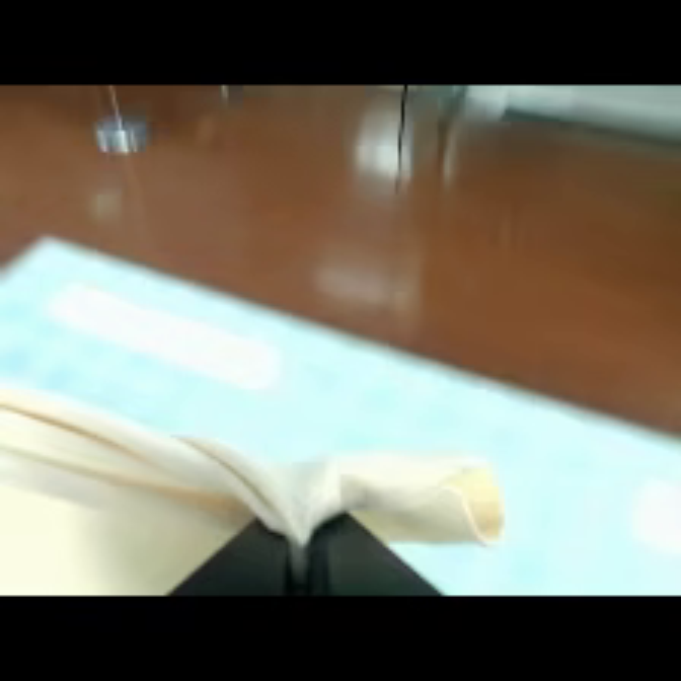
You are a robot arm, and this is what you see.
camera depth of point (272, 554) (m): 0.151
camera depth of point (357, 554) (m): 0.150
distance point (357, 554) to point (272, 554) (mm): 18
